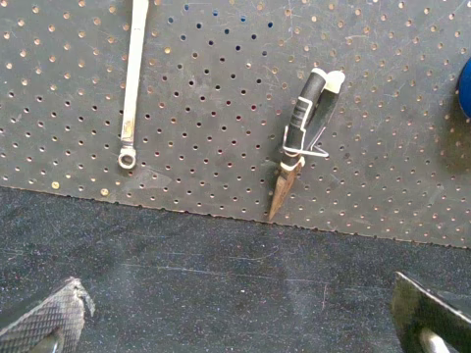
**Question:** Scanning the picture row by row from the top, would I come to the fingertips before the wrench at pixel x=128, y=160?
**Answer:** No

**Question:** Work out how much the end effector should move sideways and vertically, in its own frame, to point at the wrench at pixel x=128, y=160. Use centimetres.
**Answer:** Left 12.5 cm and down 6.4 cm

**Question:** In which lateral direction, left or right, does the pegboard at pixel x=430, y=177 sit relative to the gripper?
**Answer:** Right

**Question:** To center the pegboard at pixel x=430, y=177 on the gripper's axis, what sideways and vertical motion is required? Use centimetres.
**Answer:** Right 21.4 cm and down 8.8 cm

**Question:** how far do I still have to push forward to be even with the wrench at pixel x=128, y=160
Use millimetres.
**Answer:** Approx. 239 mm

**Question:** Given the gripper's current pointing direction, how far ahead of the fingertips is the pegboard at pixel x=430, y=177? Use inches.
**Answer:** Approx. 10.5 in

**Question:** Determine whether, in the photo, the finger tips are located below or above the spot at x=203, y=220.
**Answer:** Below

